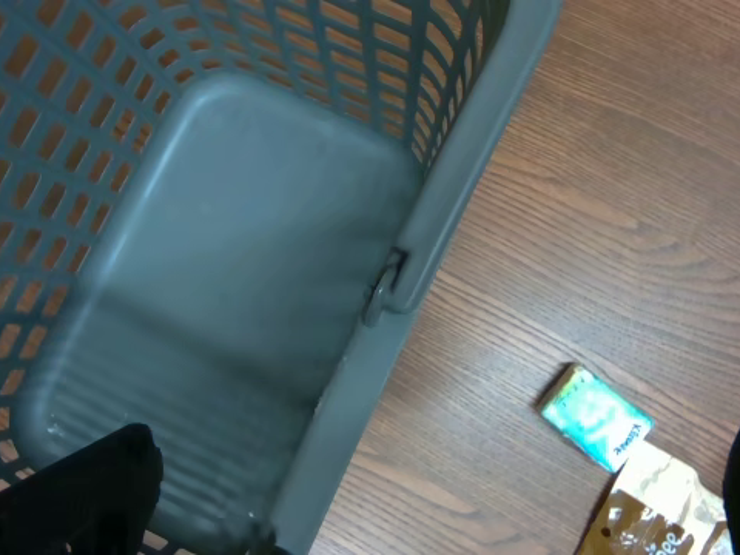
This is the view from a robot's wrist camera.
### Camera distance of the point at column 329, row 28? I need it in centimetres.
about 31.6 cm

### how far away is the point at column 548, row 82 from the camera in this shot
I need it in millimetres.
about 445 mm

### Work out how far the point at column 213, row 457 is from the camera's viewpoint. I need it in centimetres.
about 41.6 cm

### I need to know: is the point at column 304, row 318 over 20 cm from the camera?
yes

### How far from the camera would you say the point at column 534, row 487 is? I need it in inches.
about 15.9 in

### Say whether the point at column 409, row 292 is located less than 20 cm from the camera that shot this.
yes

